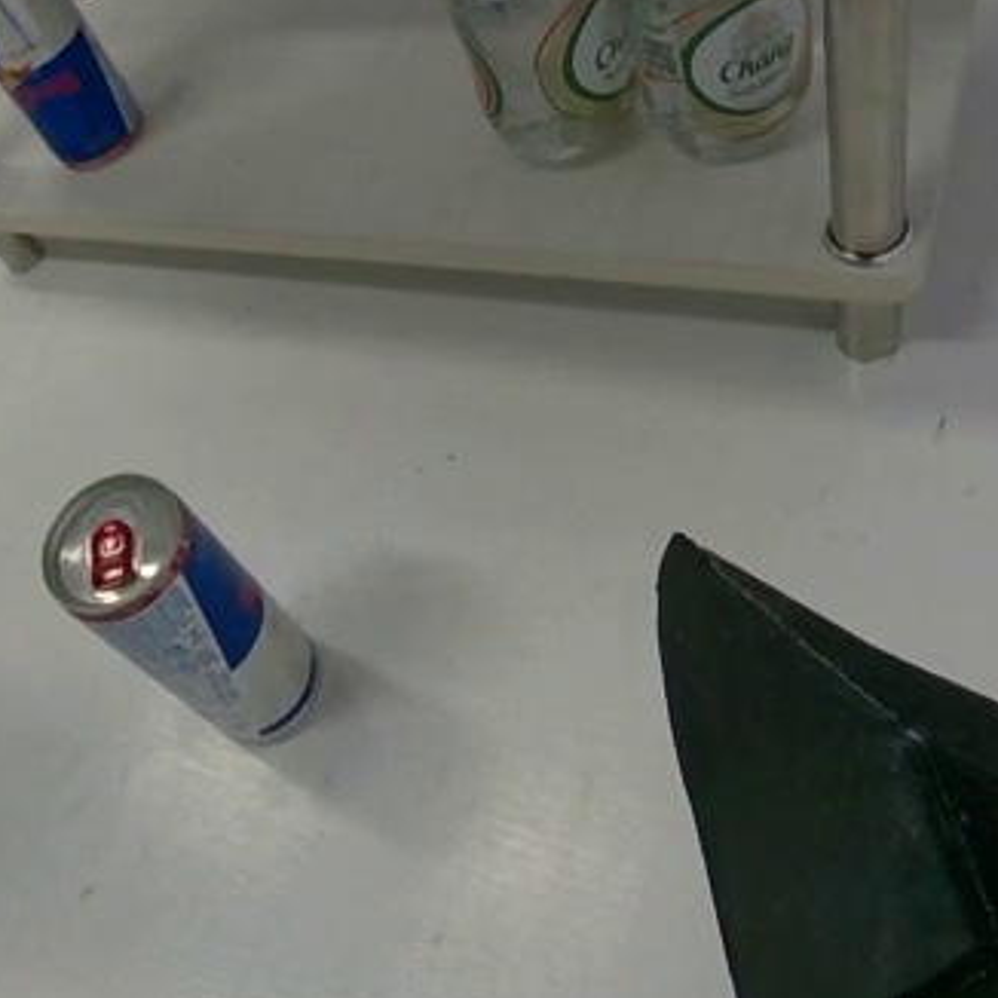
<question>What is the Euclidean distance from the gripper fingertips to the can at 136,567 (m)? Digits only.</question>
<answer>0.245</answer>
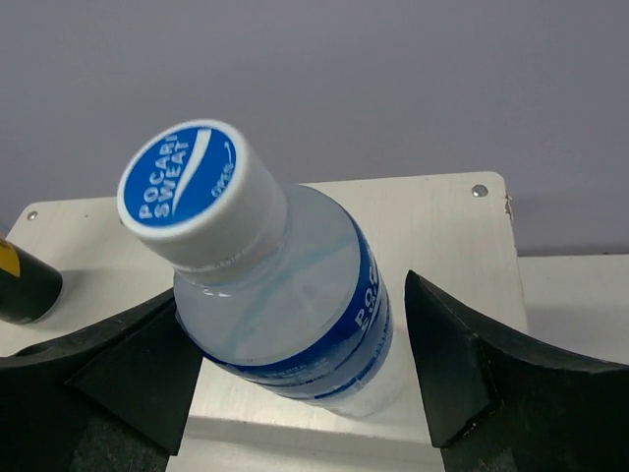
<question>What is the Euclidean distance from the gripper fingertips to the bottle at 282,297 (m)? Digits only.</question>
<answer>0.057</answer>
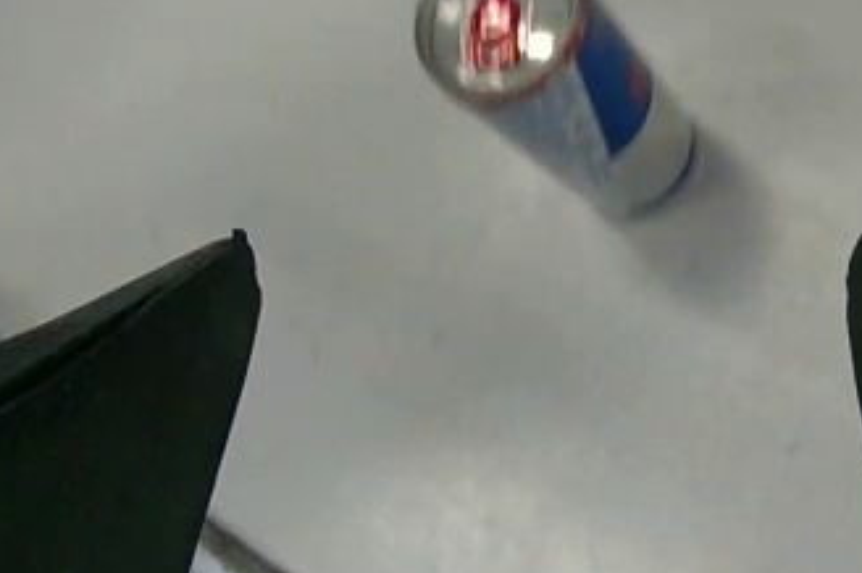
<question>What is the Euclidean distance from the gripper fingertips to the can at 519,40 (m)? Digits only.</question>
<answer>0.157</answer>
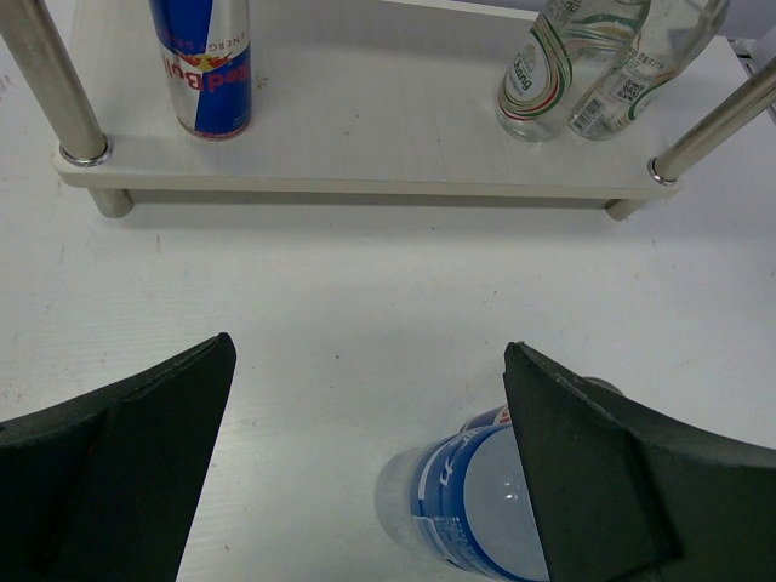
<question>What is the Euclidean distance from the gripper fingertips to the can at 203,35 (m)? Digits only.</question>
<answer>0.211</answer>
